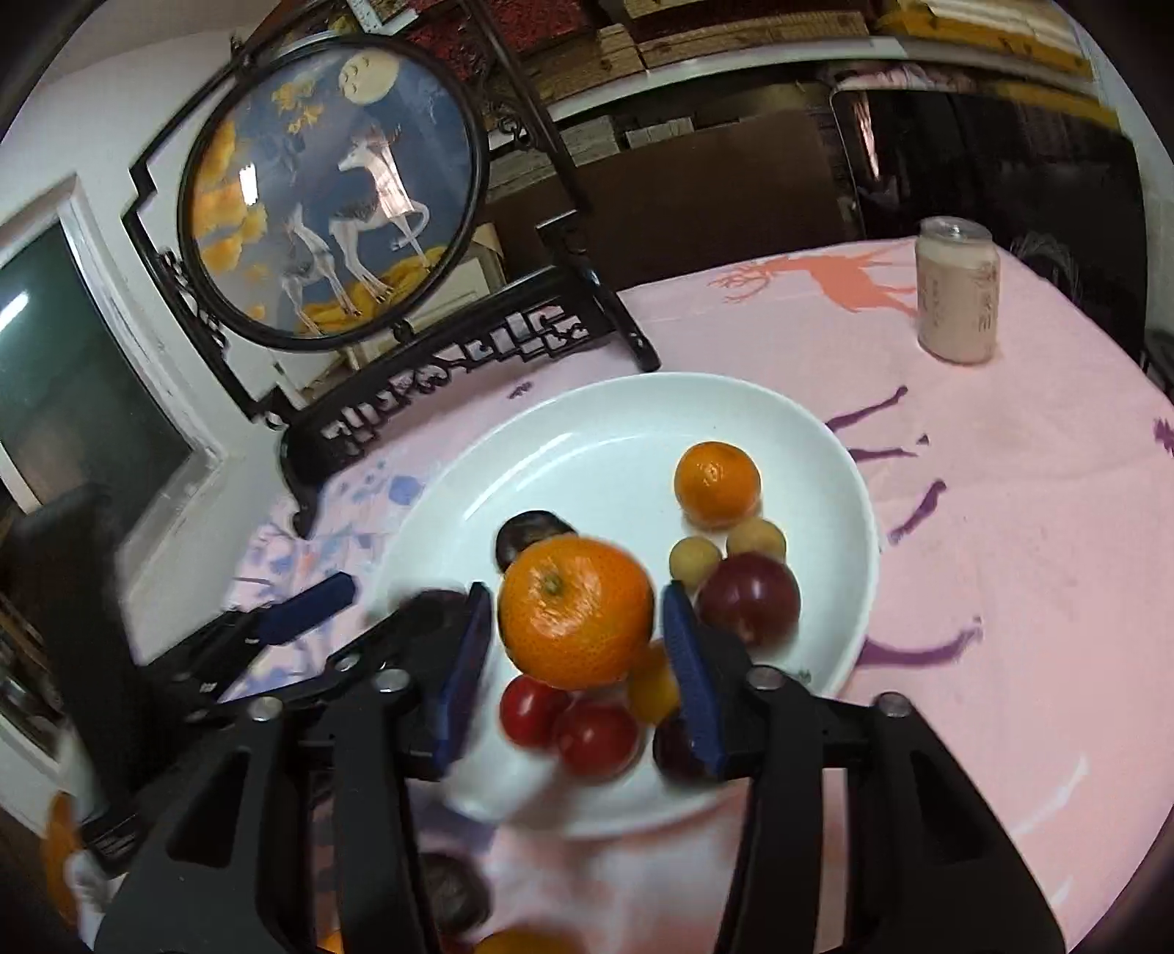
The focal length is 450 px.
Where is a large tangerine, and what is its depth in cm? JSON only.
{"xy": [577, 613], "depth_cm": 11.0}
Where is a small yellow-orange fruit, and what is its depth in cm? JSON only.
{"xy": [654, 687], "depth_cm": 13.5}
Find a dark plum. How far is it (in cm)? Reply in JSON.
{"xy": [679, 749], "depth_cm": 10.9}
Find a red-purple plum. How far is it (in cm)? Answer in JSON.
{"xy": [749, 599], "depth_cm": 14.2}
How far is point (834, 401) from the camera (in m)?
0.246
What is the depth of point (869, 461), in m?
0.203
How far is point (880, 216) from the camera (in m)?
0.665
